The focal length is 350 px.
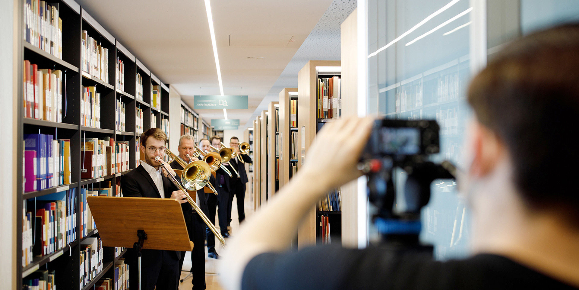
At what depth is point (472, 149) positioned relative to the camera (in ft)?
1.41

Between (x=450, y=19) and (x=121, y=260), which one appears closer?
(x=450, y=19)

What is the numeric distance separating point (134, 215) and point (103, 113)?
171 centimetres

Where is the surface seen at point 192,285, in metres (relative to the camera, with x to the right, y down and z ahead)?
(-1.09, 1.58, 3.95)

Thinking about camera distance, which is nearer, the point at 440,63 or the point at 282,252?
the point at 282,252

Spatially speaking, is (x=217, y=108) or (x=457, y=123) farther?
(x=217, y=108)

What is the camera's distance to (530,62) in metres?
0.37

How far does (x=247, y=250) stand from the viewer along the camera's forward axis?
46 centimetres

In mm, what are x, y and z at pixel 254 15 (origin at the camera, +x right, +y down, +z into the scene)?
(-310, -1136, 3082)

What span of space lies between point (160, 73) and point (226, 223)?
8.41ft

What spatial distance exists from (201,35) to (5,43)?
191cm

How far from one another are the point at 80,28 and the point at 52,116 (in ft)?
2.73

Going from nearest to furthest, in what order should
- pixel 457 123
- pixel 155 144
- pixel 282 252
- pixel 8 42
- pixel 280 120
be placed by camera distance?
pixel 282 252, pixel 457 123, pixel 8 42, pixel 155 144, pixel 280 120

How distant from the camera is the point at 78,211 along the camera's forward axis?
2619 mm

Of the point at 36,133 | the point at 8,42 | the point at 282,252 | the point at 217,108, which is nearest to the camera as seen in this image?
the point at 282,252

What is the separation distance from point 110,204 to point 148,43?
2217 millimetres

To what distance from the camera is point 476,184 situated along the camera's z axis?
0.43m

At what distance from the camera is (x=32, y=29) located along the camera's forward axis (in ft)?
6.75

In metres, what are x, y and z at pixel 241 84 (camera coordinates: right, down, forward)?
(-0.93, -1.17, 6.74)

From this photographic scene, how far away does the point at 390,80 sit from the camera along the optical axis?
59.2 inches

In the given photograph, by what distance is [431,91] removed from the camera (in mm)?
1222

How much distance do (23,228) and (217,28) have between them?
2.28m

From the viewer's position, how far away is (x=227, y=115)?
14.3m
